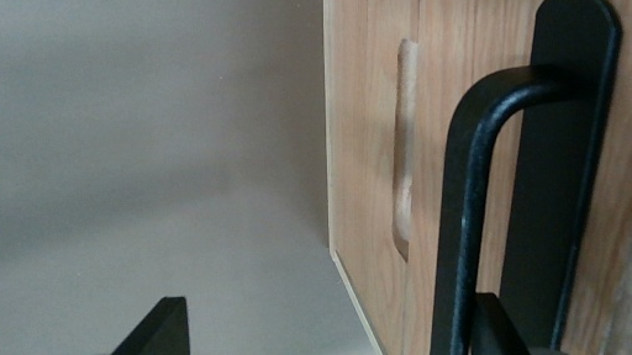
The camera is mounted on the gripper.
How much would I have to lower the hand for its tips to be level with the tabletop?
22.9 centimeters
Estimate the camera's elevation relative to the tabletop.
35.8 centimeters
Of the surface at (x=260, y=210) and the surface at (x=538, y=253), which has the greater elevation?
The surface at (x=538, y=253)
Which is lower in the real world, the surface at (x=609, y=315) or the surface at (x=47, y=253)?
The surface at (x=47, y=253)
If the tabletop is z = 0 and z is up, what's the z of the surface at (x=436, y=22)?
17.8 centimeters
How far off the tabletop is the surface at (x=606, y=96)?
27.1 centimeters
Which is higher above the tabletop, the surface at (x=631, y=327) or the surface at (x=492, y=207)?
The surface at (x=631, y=327)
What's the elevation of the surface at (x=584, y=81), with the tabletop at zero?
26.5 centimeters
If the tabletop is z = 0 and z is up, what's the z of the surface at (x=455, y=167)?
25.4 centimeters
